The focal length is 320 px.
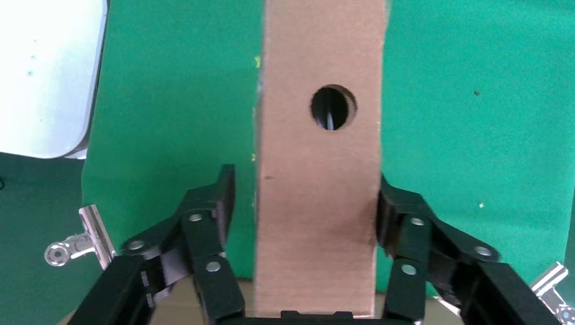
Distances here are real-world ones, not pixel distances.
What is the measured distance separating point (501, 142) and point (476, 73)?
0.09 m

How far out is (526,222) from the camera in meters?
0.40

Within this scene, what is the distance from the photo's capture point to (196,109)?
15.12 inches

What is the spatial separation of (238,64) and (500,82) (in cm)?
32.4

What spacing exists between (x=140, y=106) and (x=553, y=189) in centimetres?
52.5

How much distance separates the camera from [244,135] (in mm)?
386

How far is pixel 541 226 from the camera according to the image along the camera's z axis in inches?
15.87

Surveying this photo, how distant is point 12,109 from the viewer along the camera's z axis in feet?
1.26

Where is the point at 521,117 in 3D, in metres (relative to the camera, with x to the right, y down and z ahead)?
(0.292, -0.056, 0.400)

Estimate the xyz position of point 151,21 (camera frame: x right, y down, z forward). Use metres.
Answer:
(-0.164, -0.171, 0.383)

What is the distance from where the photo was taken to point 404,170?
0.39 meters

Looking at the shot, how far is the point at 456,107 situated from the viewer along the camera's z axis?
15.59 inches

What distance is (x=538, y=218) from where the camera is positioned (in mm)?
403

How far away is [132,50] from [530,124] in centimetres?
49.9

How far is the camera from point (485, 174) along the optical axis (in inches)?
15.64

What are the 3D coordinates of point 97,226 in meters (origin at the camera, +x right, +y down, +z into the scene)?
(-0.225, 0.076, 0.370)

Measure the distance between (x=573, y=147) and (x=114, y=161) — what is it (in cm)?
57.4

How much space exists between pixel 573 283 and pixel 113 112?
24.24 inches
